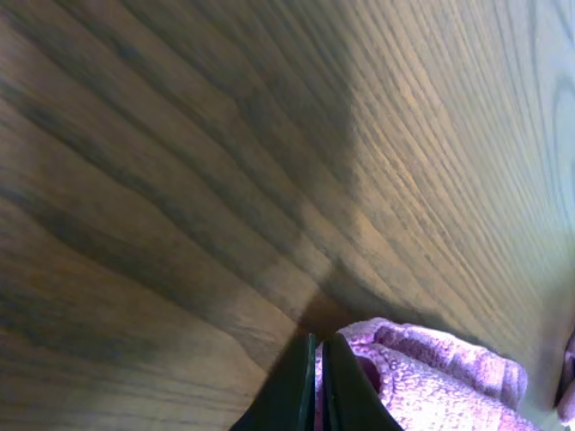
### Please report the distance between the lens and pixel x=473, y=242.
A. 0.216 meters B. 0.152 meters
A

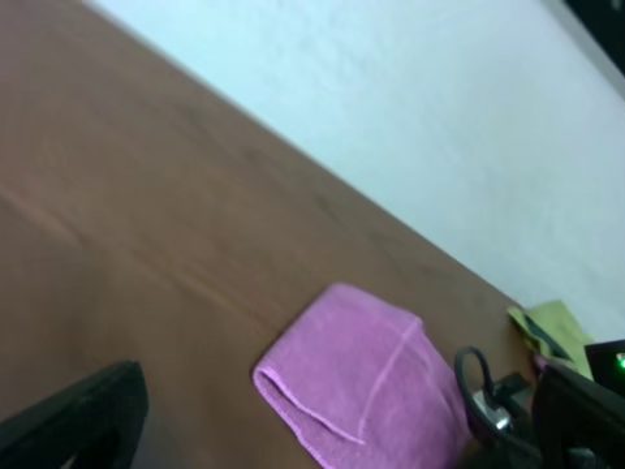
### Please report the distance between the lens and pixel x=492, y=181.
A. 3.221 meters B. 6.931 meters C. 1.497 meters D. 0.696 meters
D

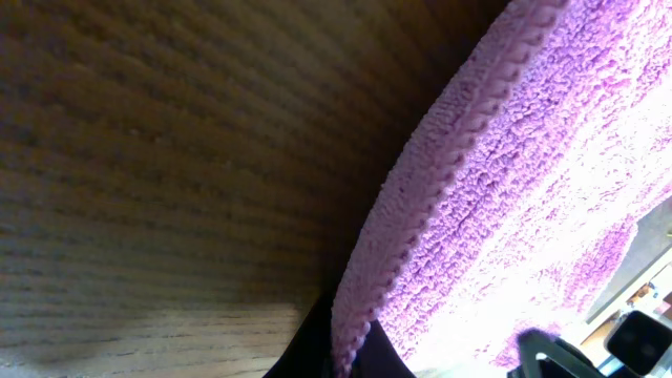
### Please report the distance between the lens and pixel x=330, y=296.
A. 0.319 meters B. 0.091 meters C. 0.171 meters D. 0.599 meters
B

